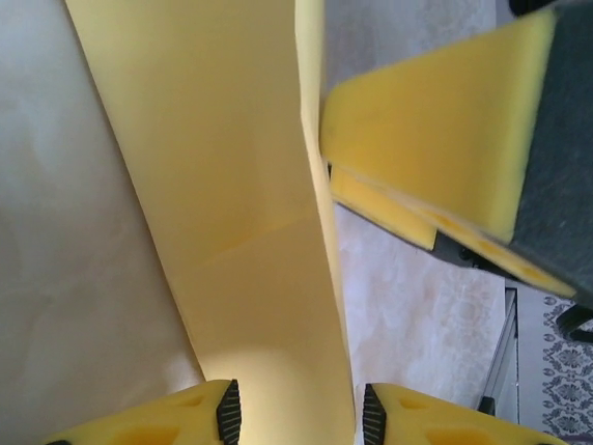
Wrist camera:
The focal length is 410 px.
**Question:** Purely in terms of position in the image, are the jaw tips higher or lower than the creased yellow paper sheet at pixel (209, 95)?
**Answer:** lower

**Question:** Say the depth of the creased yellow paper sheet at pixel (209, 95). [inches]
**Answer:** about 3 inches

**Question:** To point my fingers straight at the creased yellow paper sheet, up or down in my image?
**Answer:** up

